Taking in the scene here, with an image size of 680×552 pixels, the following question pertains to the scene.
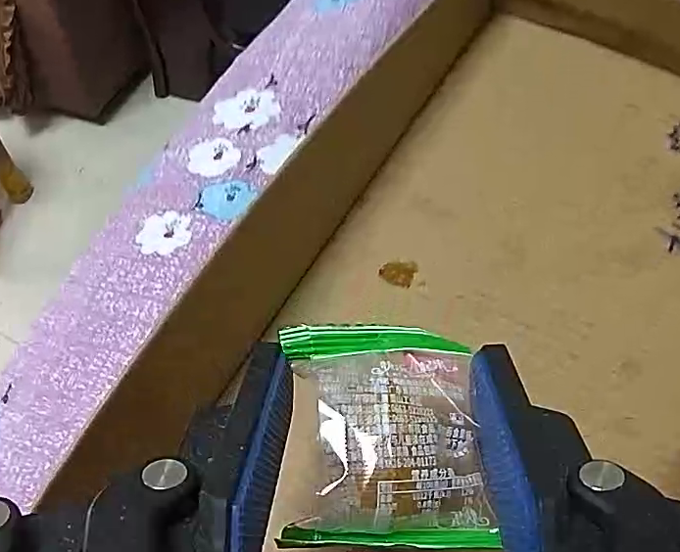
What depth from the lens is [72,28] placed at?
1.11m

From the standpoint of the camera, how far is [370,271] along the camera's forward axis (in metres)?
0.18

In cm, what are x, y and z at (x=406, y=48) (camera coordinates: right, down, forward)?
(2.2, -7.8, 19.6)

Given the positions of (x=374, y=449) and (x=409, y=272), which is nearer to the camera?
(x=374, y=449)

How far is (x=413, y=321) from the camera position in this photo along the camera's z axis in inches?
6.78

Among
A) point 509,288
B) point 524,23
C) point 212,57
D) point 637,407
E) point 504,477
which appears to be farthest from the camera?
point 212,57

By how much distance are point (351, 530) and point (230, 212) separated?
11.4cm

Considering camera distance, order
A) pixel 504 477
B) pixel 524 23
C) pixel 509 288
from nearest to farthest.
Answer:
pixel 504 477
pixel 509 288
pixel 524 23

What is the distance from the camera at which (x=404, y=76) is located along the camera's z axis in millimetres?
201

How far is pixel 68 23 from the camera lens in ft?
3.58

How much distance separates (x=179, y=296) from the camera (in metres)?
0.14

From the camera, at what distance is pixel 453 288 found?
6.98 inches

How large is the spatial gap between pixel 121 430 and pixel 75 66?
1.28 meters

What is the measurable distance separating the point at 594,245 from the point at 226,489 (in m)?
0.15

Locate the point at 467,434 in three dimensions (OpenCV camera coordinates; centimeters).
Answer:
(2.6, 3.3, 12.1)

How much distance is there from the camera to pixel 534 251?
0.18 metres

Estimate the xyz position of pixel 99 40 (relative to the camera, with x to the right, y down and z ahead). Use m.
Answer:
(-0.550, -0.512, 1.202)

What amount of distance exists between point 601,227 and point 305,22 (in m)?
0.16

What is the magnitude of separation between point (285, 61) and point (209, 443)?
0.18 meters

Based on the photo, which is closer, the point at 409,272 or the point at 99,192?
the point at 409,272

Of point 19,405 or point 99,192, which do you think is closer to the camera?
point 19,405

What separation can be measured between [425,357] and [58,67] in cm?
134.8

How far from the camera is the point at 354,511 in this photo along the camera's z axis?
0.12m
